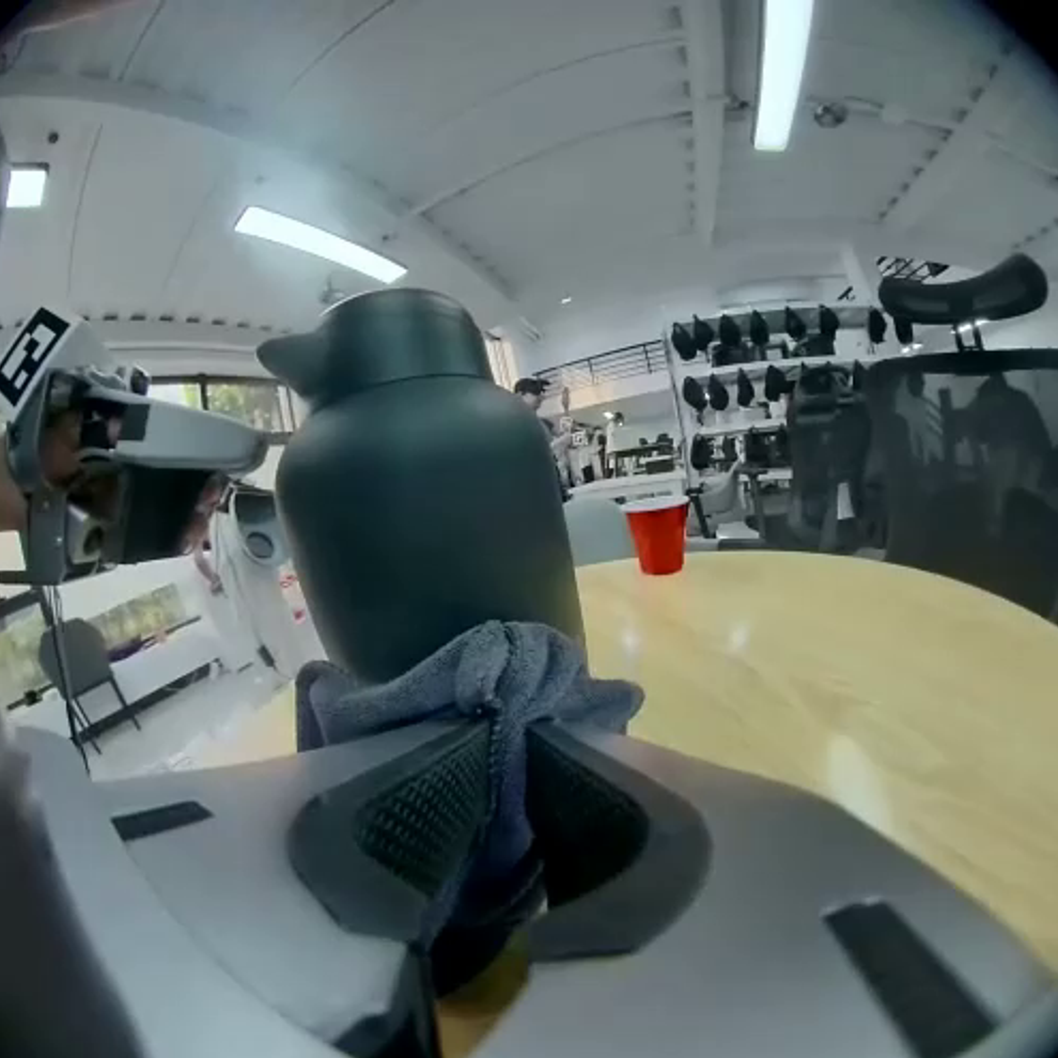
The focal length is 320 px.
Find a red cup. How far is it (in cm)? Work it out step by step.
Pixel: (659, 531)
Edges: (631, 535), (685, 535)
Size in pixels = 685 - 631 = 54 px
Real size ~ 5.6 cm
Distance = focal length * real size / size in pixels = 320 * 5.6 / 54 = 33.2 cm
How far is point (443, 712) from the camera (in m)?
0.098
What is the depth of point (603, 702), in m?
0.106
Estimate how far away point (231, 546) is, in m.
1.347
